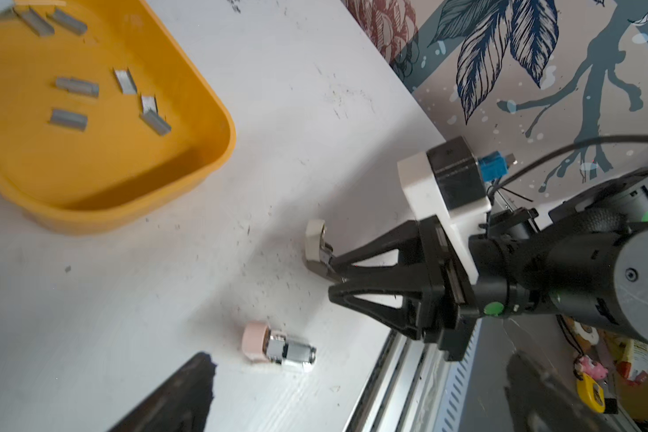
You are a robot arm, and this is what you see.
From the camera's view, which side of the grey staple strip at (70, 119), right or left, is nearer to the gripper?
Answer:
Right
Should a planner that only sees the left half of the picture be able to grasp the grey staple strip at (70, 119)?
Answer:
Yes
